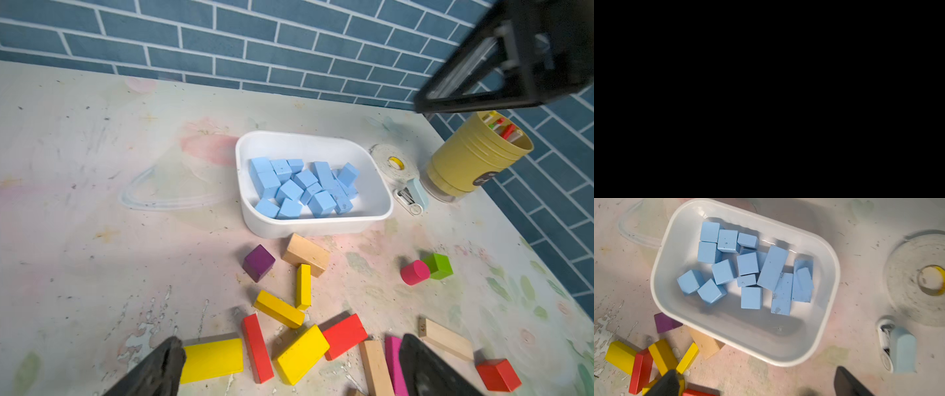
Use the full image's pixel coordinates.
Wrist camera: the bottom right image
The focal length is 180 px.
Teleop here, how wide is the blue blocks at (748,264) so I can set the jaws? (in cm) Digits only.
3

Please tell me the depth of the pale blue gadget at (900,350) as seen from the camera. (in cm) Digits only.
23

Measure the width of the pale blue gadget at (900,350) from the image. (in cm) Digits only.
5

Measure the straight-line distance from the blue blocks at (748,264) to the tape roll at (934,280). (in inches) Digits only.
11

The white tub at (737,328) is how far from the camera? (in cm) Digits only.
29

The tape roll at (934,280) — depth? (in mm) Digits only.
266

